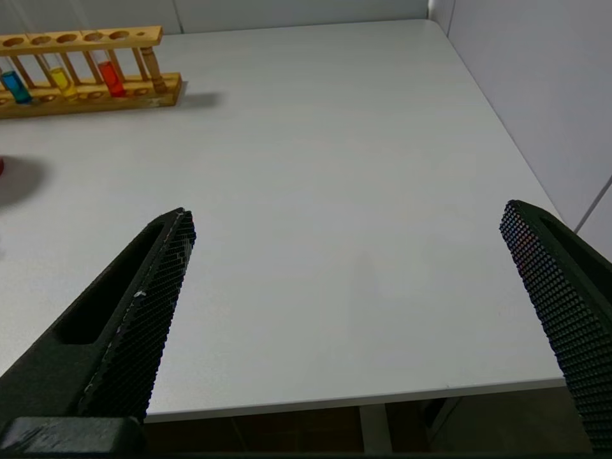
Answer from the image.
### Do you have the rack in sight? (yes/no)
Yes

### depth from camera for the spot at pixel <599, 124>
Its depth is about 35.2 centimeters.

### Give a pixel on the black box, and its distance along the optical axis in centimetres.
I can't spot any black box.

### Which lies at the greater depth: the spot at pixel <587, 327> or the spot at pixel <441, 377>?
The spot at pixel <441, 377>.

